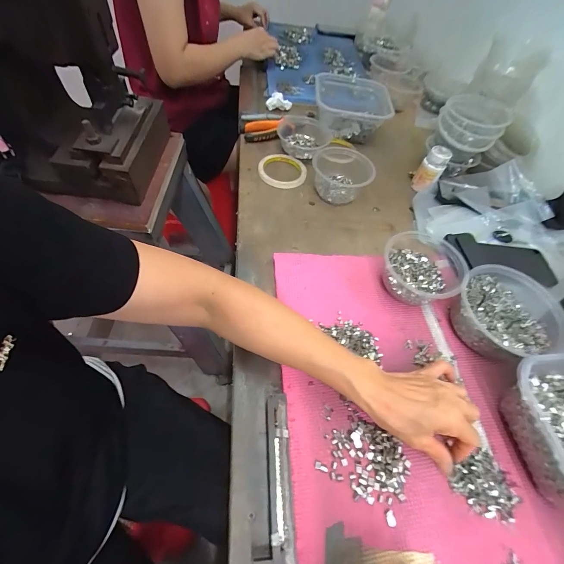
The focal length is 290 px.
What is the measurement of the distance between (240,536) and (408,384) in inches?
8.90

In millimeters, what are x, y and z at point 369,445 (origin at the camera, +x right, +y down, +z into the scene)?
(99, 184, 323)

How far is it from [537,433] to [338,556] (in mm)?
242

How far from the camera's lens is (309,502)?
29.2 cm

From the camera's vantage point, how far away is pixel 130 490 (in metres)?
0.399

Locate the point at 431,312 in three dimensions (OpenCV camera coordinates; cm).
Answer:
(22.4, 4.6, 42.9)

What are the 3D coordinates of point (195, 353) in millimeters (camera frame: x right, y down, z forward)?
(-280, 230, 922)

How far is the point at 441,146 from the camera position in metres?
0.551

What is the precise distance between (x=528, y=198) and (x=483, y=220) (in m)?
0.109

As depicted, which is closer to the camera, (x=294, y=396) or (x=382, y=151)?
(x=294, y=396)

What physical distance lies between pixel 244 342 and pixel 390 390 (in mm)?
166

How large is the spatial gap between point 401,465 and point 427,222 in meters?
0.408

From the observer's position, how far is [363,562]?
0.271m

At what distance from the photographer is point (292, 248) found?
0.486 m

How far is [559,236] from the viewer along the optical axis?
20.89 inches

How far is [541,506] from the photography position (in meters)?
0.310

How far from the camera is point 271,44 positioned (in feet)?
2.456

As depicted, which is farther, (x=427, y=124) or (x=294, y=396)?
(x=427, y=124)

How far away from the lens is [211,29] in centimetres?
73.6

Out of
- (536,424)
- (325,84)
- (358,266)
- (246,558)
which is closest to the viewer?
(246,558)

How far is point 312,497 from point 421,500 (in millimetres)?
116

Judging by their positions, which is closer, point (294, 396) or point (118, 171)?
point (294, 396)

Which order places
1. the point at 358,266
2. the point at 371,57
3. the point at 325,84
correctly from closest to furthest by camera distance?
the point at 358,266, the point at 325,84, the point at 371,57
